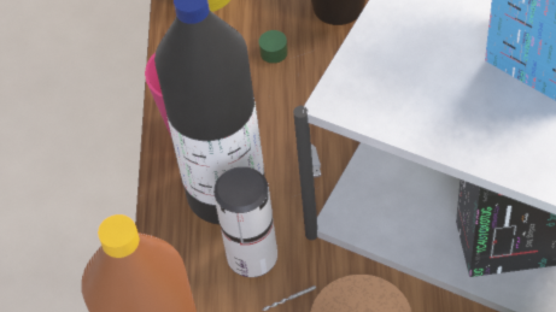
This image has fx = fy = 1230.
Query: hey which is further back, pixel (4, 124) or the can located at (246, 221)
A) the can located at (246, 221)
B) pixel (4, 124)
Result: B)
Query: between pixel (316, 157) and pixel (514, 142) which is further from camera
A) pixel (316, 157)
B) pixel (514, 142)
Result: A)
Query: Pixel (486, 286) — depth?
A) 2.59 m
B) 0.59 m
C) 1.23 m
D) 5.44 m
Result: C)
Query: How far from the camera would you say pixel (366, 157) is?
A) 1.33 m
B) 2.11 m
Result: A)
Query: How distant is pixel (366, 157) from pixel (514, 142)?
A) 0.57 m
B) 0.27 m
Result: B)
